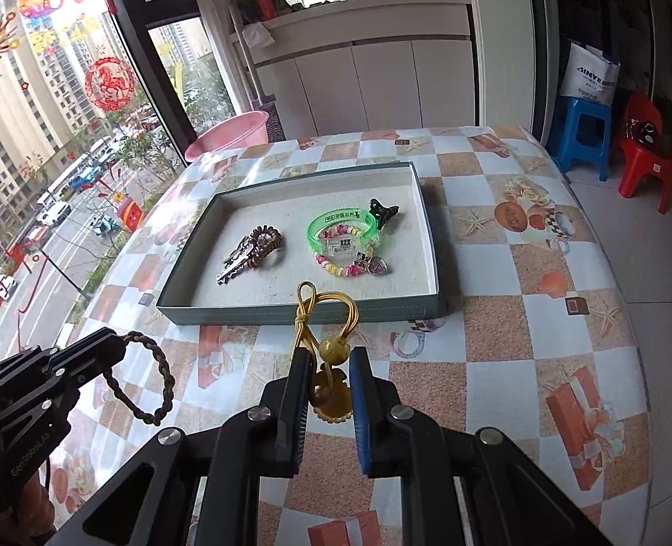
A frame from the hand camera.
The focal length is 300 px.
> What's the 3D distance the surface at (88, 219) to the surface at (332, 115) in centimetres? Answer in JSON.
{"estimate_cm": 126.3}
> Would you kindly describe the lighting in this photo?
Daylight from the window
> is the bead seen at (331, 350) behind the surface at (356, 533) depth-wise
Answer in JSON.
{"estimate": false}
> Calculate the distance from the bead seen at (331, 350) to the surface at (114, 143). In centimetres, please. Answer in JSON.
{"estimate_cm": 119.6}
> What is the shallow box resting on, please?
It is resting on a table covered with a checked, patterned tablecloth.
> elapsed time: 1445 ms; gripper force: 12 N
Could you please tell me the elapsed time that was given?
The elapsed time given is 1445 ms.
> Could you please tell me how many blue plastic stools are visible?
There is one blue plastic stool.
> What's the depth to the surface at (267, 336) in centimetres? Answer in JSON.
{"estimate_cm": 27.1}
